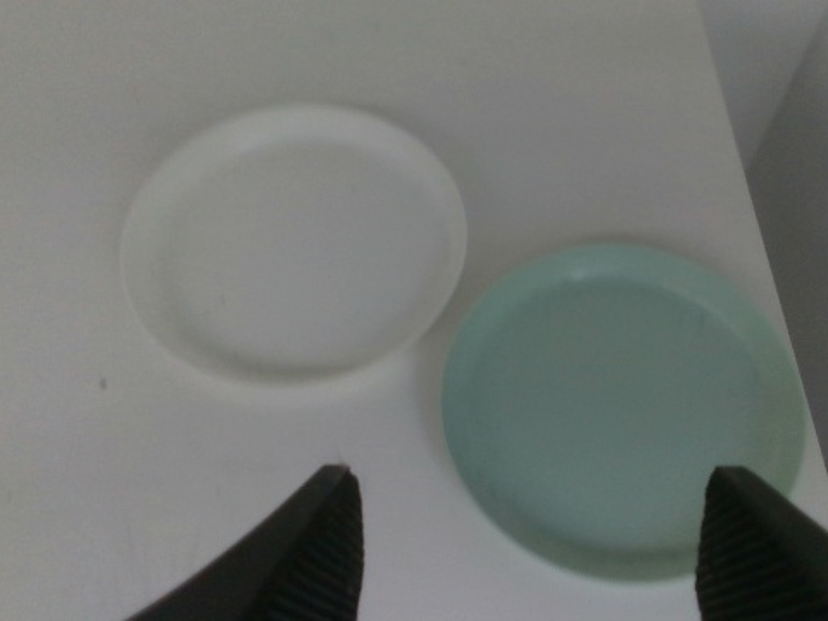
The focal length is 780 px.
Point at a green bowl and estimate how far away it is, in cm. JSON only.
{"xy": [621, 401], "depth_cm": 41.7}
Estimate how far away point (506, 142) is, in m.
0.49
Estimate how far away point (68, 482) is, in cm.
39.0
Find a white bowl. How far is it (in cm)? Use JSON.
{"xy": [295, 237], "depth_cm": 45.6}
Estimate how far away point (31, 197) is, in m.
0.46
